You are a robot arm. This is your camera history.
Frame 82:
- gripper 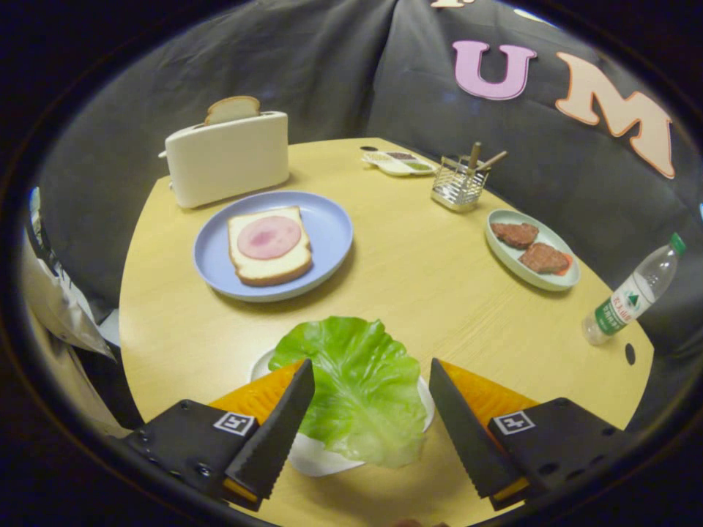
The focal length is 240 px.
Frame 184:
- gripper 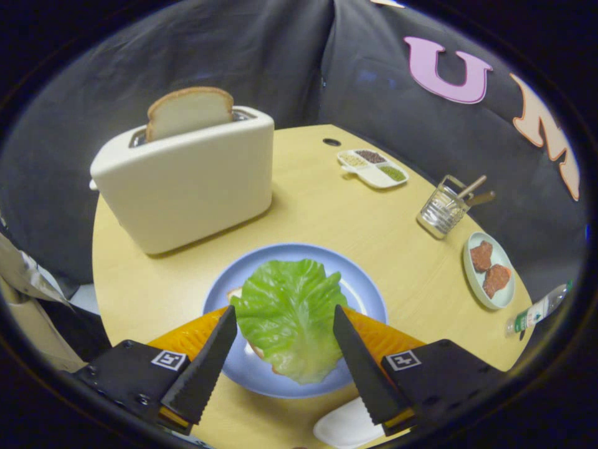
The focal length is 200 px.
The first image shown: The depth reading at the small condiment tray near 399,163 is 55 centimeters.
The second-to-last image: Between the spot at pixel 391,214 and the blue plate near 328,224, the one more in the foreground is the blue plate near 328,224.
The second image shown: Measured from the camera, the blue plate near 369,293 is 23 centimeters away.
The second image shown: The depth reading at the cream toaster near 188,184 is 19 centimeters.
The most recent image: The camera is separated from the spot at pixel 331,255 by 25 centimeters.
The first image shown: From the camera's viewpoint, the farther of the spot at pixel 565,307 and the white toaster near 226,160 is the white toaster near 226,160.
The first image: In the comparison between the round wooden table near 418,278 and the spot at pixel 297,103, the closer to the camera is the round wooden table near 418,278.
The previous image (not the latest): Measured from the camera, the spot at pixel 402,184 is 50 centimeters away.
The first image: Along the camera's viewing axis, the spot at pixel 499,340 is 23 centimeters out.
